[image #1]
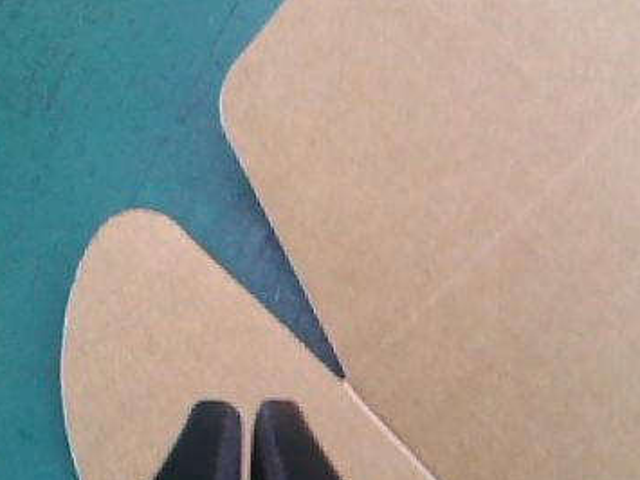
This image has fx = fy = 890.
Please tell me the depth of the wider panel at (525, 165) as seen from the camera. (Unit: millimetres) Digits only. 293
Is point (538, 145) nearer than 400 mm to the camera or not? yes
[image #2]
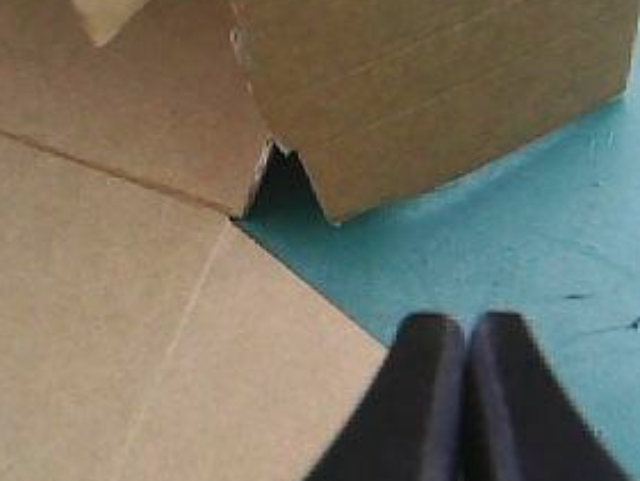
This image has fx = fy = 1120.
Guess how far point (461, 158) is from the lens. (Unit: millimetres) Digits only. 322
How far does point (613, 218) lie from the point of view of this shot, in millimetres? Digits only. 330
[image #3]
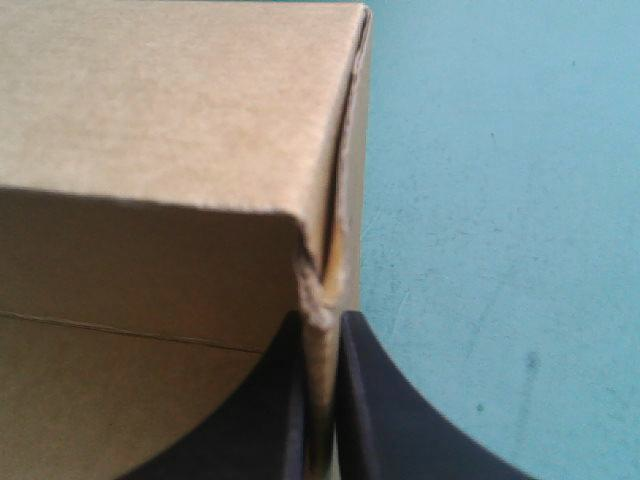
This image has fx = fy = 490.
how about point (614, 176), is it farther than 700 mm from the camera no
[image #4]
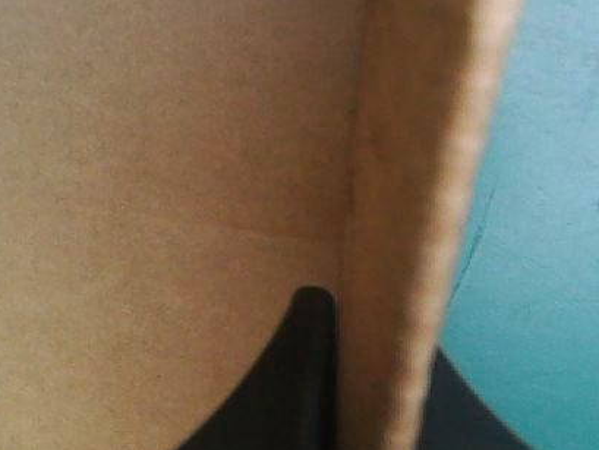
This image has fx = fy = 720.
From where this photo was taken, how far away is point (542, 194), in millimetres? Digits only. 205
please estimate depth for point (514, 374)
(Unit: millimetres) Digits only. 220
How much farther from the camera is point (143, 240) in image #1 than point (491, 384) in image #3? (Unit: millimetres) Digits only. 55
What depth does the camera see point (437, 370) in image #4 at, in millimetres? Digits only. 95
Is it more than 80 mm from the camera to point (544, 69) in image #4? yes
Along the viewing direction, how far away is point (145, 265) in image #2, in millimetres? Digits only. 353
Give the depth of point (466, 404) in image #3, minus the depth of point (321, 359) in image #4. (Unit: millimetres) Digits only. 156
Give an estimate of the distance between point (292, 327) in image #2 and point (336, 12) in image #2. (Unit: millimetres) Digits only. 135
